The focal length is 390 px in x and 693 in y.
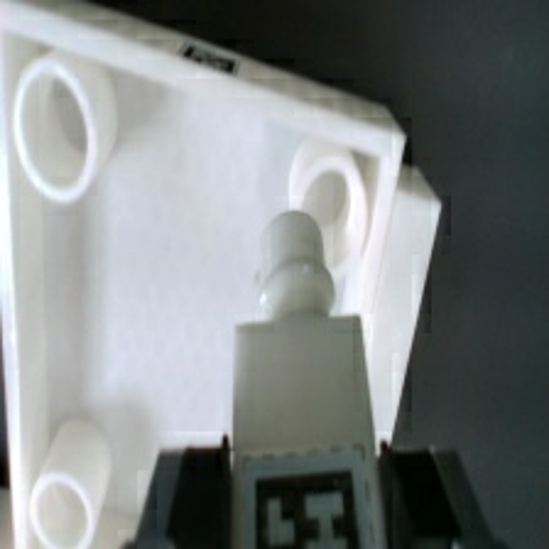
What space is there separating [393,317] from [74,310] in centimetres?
15.7

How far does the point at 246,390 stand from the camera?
0.260ft

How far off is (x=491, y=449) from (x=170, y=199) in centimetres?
19.9

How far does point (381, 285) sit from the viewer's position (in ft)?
0.561

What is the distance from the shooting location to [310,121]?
0.149m

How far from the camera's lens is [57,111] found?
17.5 centimetres

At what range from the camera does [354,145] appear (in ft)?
0.496

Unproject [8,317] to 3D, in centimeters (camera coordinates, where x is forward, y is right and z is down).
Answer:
(17.1, -11.9, 1.2)

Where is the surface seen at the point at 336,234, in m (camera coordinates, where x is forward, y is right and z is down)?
(0.178, 0.027, -0.009)

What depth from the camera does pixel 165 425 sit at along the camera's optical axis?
216 millimetres

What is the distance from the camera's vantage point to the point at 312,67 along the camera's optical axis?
17.7cm

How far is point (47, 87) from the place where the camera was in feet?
0.554

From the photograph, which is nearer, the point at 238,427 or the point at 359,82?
the point at 238,427

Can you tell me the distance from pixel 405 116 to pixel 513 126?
52 mm

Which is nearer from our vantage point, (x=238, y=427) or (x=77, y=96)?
(x=238, y=427)

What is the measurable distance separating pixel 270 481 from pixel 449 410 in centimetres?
18.1

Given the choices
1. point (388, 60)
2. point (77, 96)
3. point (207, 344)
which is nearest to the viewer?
point (77, 96)

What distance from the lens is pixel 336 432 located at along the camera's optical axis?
0.075 m

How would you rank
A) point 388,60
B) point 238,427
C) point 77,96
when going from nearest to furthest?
point 238,427 < point 77,96 < point 388,60

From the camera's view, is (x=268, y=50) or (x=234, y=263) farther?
(x=234, y=263)

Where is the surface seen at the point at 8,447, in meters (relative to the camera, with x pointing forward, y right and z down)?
(0.219, -0.153, 0.056)

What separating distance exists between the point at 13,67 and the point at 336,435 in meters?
0.160

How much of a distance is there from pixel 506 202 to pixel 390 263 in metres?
0.072
